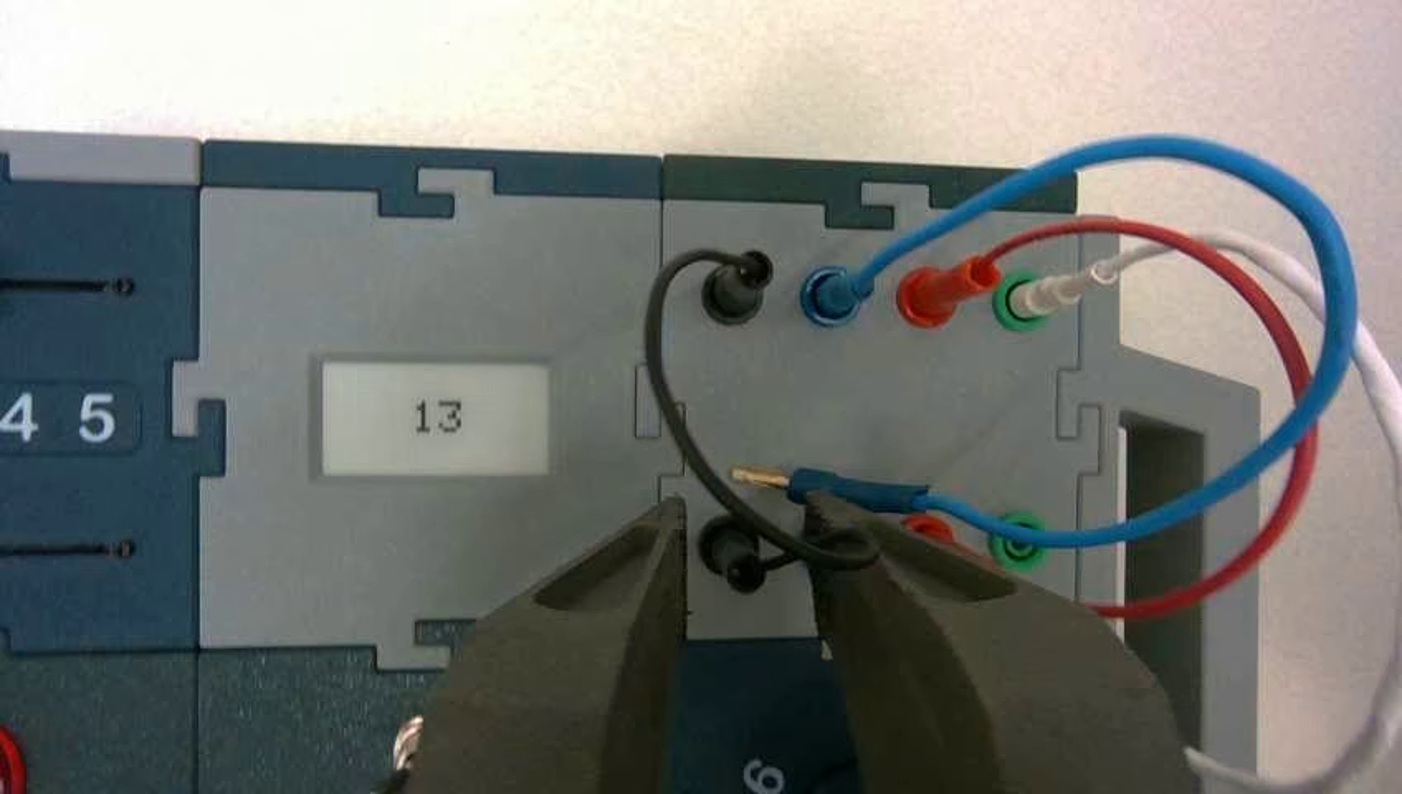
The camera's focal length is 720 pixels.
### Looking at this picture, how long is the pale rectangular display (meters)?
0.049

